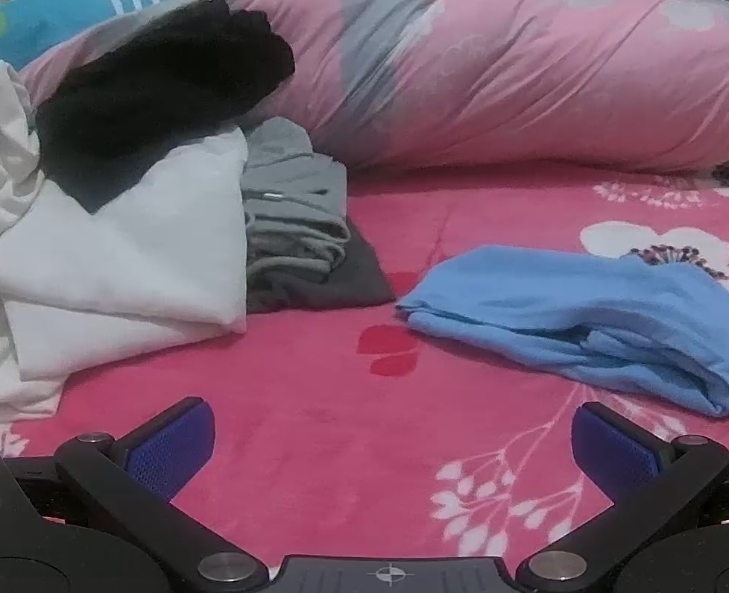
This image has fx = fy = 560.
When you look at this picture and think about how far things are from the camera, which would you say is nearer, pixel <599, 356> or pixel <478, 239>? pixel <599, 356>
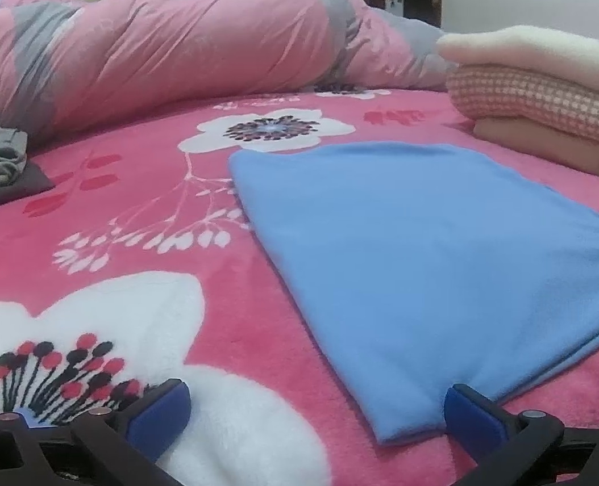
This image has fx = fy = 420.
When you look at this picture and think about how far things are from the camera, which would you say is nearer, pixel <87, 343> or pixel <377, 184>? pixel <87, 343>
